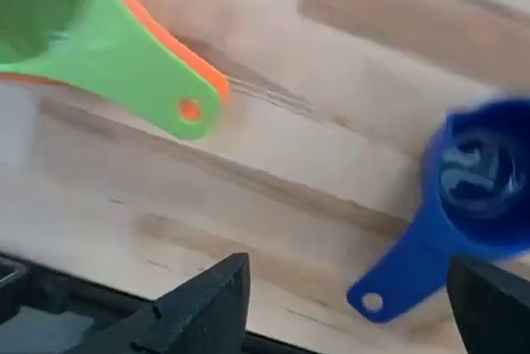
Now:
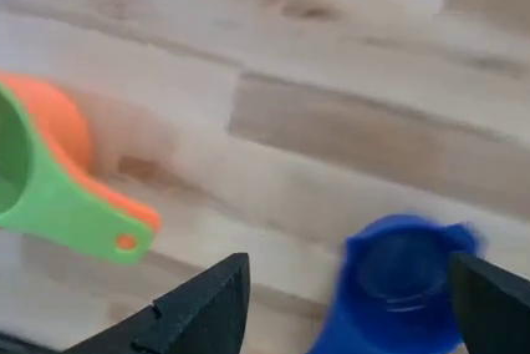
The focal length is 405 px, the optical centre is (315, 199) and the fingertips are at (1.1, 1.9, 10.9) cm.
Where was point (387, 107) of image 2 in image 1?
out of view
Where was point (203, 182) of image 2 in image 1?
[261, 69]
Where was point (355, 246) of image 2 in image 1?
[455, 123]
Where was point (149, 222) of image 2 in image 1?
[220, 90]
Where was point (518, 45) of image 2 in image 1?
out of view
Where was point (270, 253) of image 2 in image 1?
[334, 154]
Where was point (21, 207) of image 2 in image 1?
[69, 49]
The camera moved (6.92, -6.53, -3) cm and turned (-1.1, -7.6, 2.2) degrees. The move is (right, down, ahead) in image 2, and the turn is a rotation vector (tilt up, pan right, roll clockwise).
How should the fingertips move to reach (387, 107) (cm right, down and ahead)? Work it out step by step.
Same point in image 1: out of view, so can't triangulate
Depth: about 23.6 cm
Right of the camera = (x - centre x) * depth / focal length = (387 - 315) * 23.6 / 405 = 4.2 cm
Down from the camera = (y - centre y) * depth / focal length = (107 - 199) * 23.6 / 405 = -5.4 cm
Offset = (right, down, depth) - fingertips = (4.2, -5.4, 23.6) - (1.1, 1.9, 10.9) = (3.1, -7.3, 12.7) cm
Between the fingers? no
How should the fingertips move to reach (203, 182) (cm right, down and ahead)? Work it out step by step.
Same point in image 1: (261, 69)
Lens distortion: small
With the camera's turn undone = (261, 69) rotated by (1.1, 7.6, -2.2) degrees = (310, 63)
Disparity in y = 63 - 182 = -119 px
Pixels from centre = 63 - 199 = -136 px
Depth = (focal length * move down - pixels from centre * move ahead) / disparity = (405 * (-6.53) - (-136) * (-3)) / (-119) = (-2644.65 - 408) / (-119) = -3052.65 / (-119) = 25.7 cm
Right of the camera = (x - centre x) * depth / focal length = (203 - 315) * 25.7 / 405 = -7.1 cm
Down from the camera = (y - centre y) * depth / focal length = (182 - 199) * 25.7 / 405 = -1.1 cm
Offset = (right, down, depth) - fingertips = (-7.1, -1.1, 25.7) - (1.1, 1.9, 10.9) = (-8.2, -3.0, 14.8) cm
Between the fingers? no
